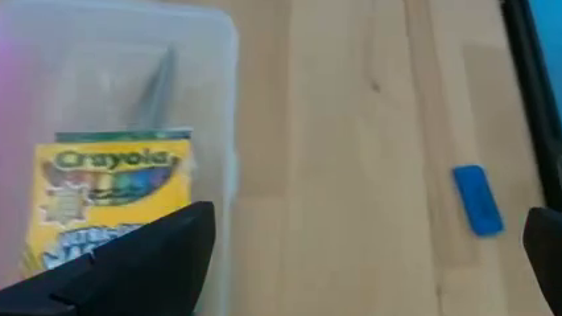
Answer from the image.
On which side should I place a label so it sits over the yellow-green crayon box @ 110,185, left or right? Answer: left
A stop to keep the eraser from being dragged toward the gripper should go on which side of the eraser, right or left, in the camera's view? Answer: left
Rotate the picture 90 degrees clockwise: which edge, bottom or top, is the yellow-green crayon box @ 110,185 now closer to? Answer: top
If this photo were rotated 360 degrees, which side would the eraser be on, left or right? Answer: right
